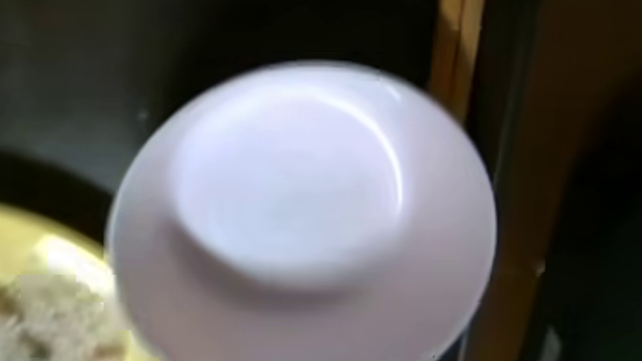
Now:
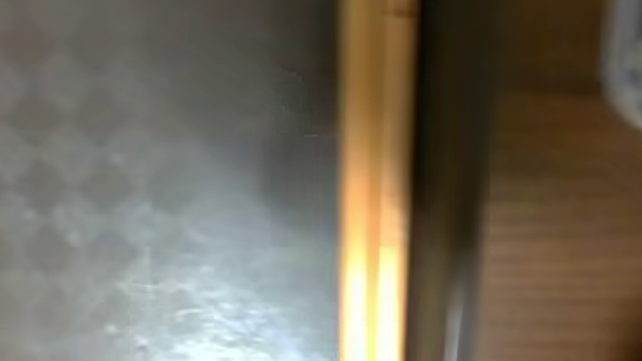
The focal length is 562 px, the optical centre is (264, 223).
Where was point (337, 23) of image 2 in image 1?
out of view
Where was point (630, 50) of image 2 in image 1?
out of view
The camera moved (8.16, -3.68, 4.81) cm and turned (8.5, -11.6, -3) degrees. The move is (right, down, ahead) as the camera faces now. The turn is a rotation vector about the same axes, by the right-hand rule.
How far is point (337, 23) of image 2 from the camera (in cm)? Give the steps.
Match in image 1: out of view, so can't triangulate
Depth by eye ≈ 12.6 cm
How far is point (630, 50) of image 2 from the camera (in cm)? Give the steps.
Match in image 1: out of view, so can't triangulate
Depth by eye ≈ 11.9 cm
